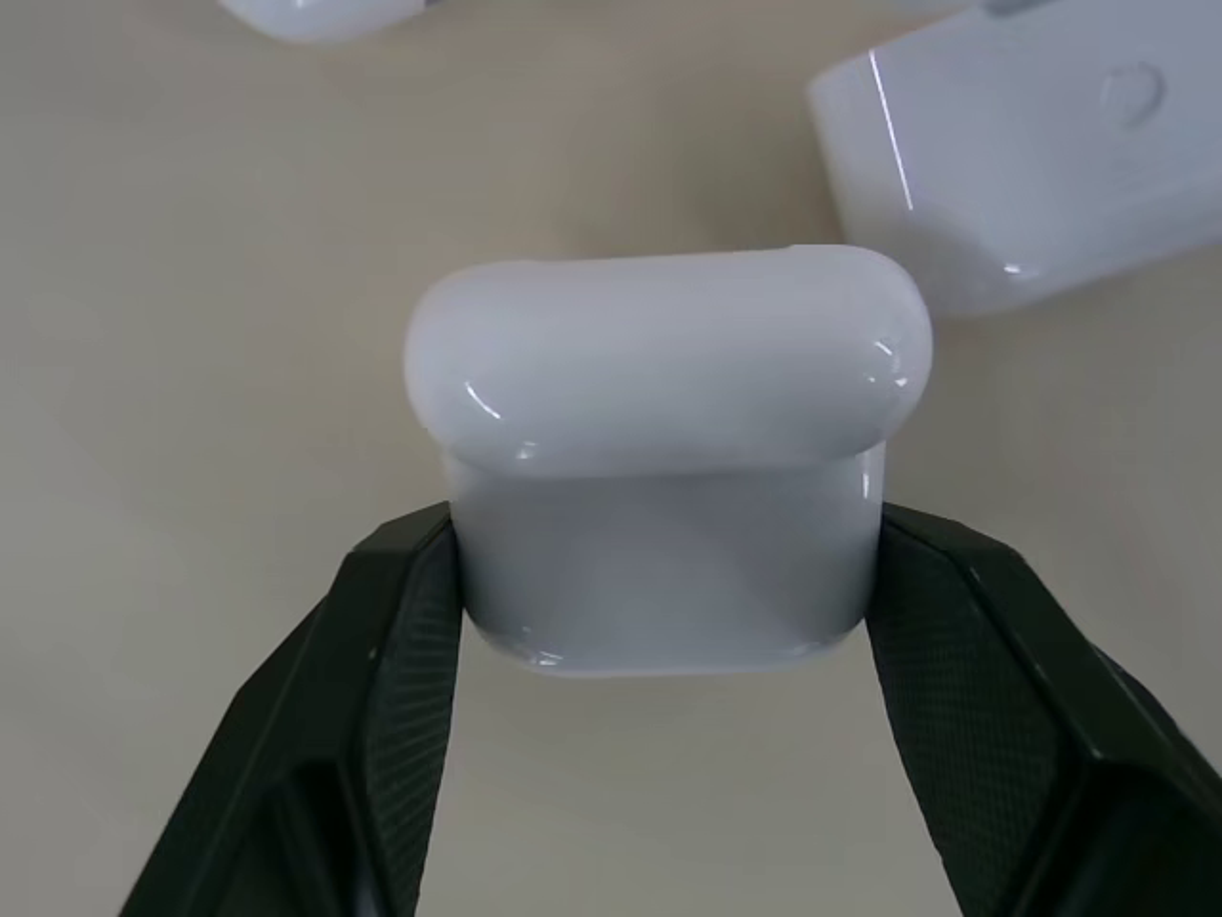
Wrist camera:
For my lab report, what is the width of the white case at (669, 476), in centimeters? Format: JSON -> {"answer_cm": 5}
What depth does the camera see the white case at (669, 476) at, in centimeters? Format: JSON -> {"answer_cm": 8}
